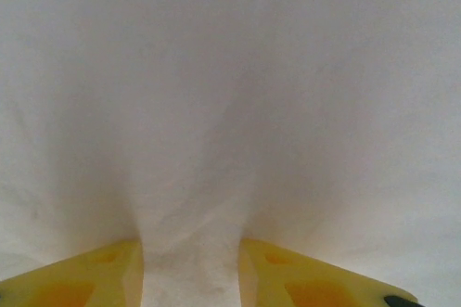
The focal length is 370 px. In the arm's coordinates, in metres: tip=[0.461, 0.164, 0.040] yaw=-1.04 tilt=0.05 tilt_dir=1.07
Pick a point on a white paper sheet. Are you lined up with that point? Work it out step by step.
White paper sheet: at (190, 76)
Going straight down, the gripper lands at: (190, 259)
Gap right in the picture ≈ 0.000 m
Gap up in the picture ≈ 0.051 m
Picture right, in the arm's axes = (cos(yaw), sin(yaw)) = (cos(-1.04), sin(-1.04)) = (0.506, -0.862)
Picture up, in the arm's axes = (-sin(yaw), cos(yaw)) = (0.862, 0.506)
Move = gap right * picture right + gap up * picture up = 0.000 * (0.506, -0.862) + 0.051 * (0.862, 0.506) = (0.044, 0.026) m
Target = tip + move = (0.461, 0.164) + (0.044, 0.026) = (0.505, 0.190) m
Length of the move = sqrt(0.044^2 + 0.026^2) = 0.051 m
Lined up (within 0.02 m)? 0.051 >= 0.02, so no
